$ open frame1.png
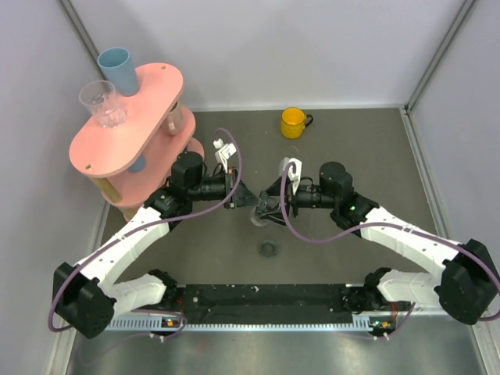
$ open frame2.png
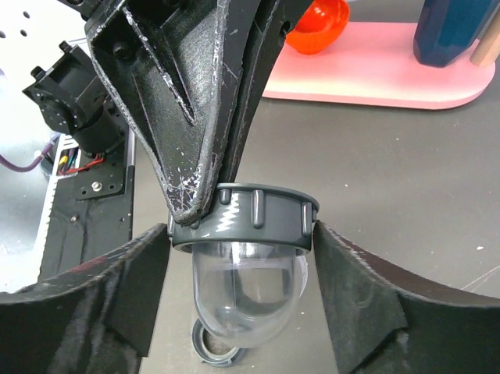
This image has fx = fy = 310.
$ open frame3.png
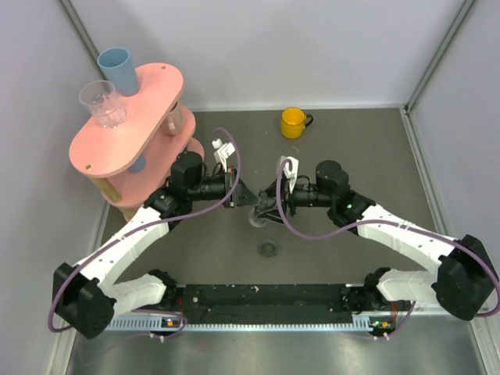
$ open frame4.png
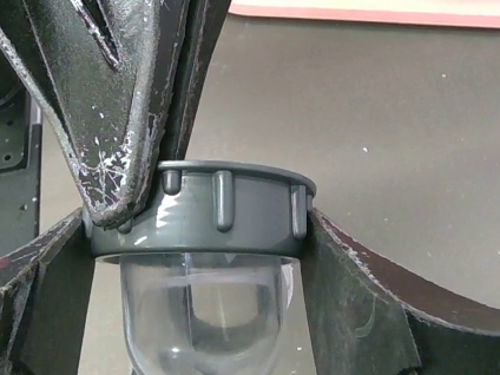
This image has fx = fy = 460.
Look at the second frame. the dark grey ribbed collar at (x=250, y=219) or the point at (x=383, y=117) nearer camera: dark grey ribbed collar at (x=250, y=219)
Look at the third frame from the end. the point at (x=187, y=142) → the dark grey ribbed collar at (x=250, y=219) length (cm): 4
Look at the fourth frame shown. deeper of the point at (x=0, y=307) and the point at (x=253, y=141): point at (x=253, y=141)
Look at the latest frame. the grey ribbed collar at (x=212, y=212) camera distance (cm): 11
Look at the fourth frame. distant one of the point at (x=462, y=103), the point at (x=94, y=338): point at (x=462, y=103)
